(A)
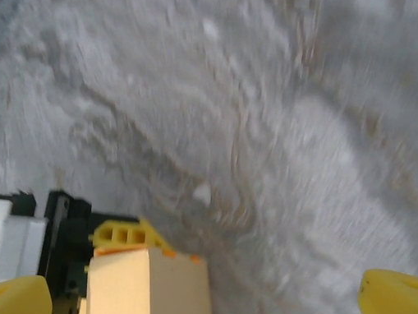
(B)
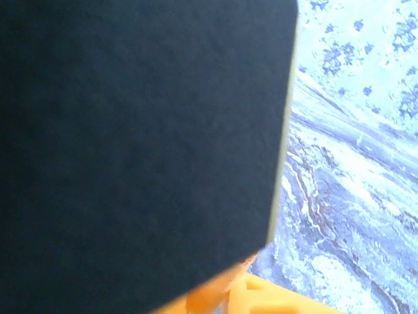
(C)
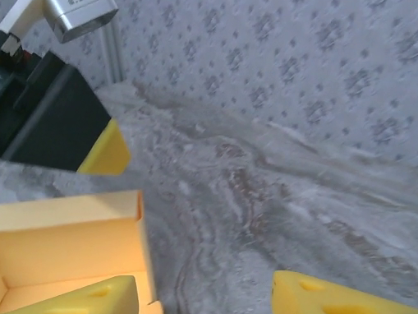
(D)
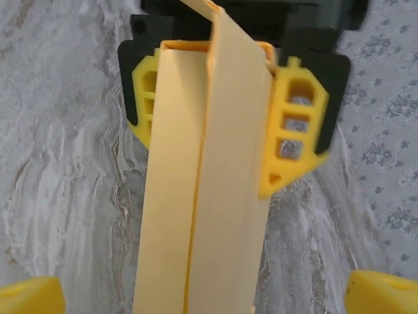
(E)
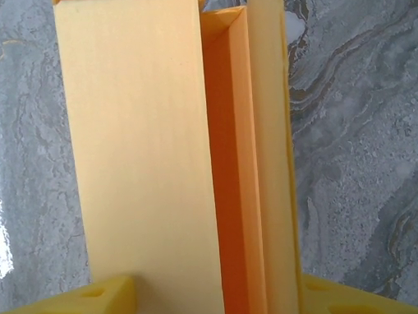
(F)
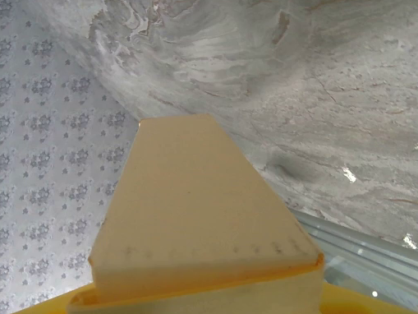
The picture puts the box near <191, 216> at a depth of 2.5 inches.
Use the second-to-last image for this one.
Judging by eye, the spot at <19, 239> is 7.1 inches from the camera.
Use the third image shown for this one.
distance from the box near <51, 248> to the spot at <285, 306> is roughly 10.0 inches
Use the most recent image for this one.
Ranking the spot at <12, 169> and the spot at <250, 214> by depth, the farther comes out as the spot at <12, 169>.
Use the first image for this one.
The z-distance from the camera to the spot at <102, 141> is 15.3 inches.
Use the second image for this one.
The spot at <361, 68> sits 17.1 inches from the camera.
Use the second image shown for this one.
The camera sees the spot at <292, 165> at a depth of 10.9 inches.
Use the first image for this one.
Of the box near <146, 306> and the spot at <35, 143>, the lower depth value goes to the box near <146, 306>.
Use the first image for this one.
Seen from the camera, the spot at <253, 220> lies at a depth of 10.8 inches.
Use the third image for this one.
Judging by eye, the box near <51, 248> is 10.8 inches from the camera.
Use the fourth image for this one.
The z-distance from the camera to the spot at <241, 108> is 4.0 inches.
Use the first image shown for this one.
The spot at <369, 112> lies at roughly 10.0 inches from the camera.
